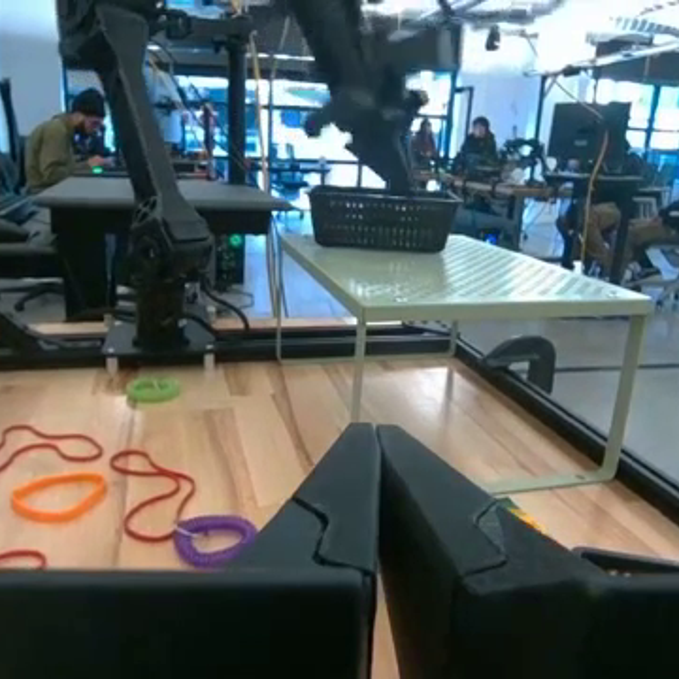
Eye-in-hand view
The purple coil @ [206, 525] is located 33.5 centimeters from the end effector's fingertips.
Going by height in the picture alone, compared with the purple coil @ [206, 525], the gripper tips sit higher.
